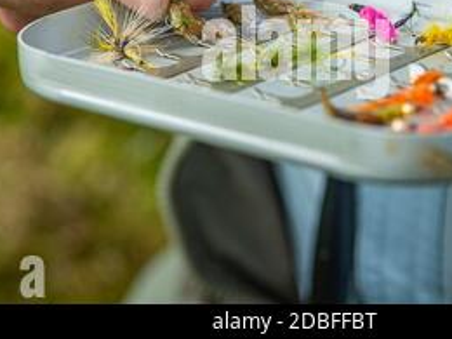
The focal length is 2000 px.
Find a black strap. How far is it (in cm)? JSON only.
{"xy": [336, 245], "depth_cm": 66.8}
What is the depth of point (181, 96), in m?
0.45
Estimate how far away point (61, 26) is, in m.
0.51
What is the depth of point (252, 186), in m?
0.70
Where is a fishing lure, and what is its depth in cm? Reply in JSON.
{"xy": [397, 101], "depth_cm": 47.2}
